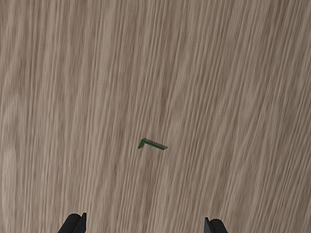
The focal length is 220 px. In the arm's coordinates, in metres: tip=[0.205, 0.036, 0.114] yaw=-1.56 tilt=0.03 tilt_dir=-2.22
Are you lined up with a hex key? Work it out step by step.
Hex key: at (149, 144)
Where the gripper would land: (146, 145)
Error right in the picture: about 0.005 m
Error up in the picture: about 0.002 m
Picture right, in the arm's axes = (cos(yaw), sin(yaw)) = (cos(-1.56), sin(-1.56)) = (0.011, -1.000)
Picture up, in the arm's axes = (-sin(yaw), cos(yaw)) = (1.000, 0.011)
Move = error right * picture right + error up * picture up = 0.005 * (0.011, -1.000) + 0.002 * (1.000, 0.011) = (0.002, -0.005) m
Goal = tip + move = (0.205, 0.036) + (0.002, -0.005) = (0.207, 0.031) m
Distance to move = sqrt(0.002^2 + (-0.005)^2) = 0.005 m
Lined up (within 0.02 m)? 0.005 < 0.02, so yes
